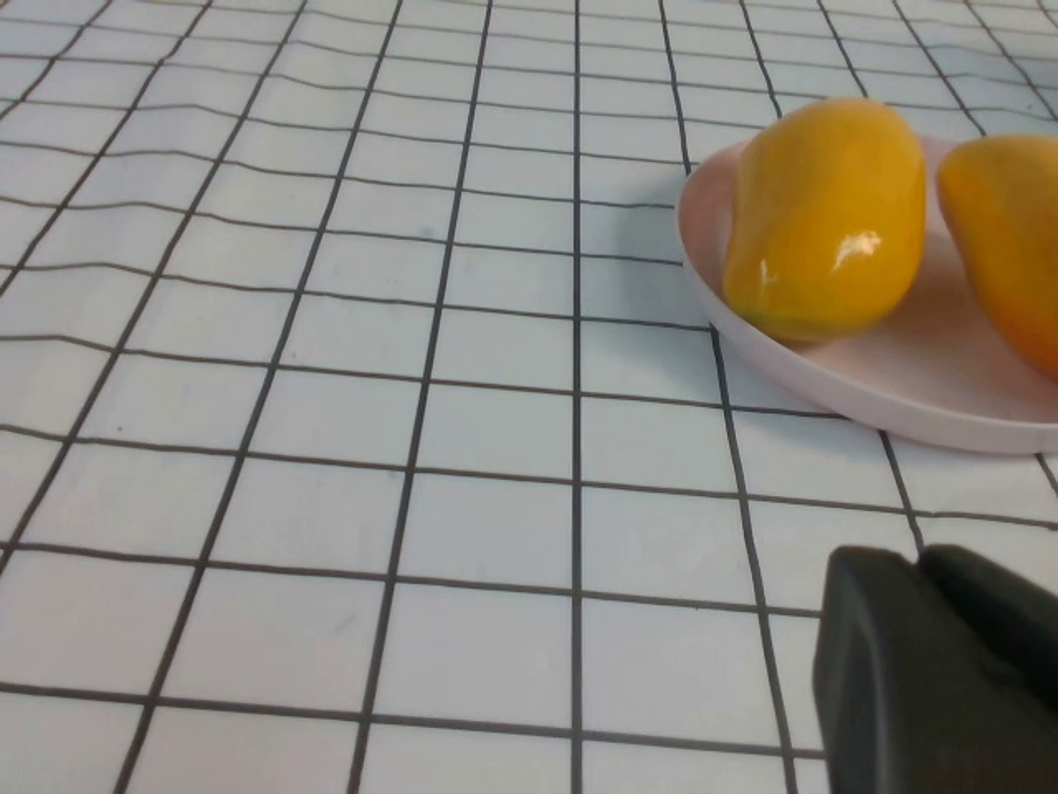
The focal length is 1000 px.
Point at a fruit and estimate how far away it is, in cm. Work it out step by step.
Position in the image: (829, 227)
Opposite edges: (734, 207), (922, 232)
Span in pixels = sqrt((922 - 734)^2 + (232 - 207)^2) = 190 px
Actual span: about 6.0 cm
Depth = focal length * actual span / span in pixels = 1000 * 6.0 / 190 = 31.6 cm
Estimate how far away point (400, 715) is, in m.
0.23
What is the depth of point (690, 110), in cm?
48.3
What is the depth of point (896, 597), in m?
0.10
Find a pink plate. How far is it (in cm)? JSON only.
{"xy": [931, 376], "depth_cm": 33.7}
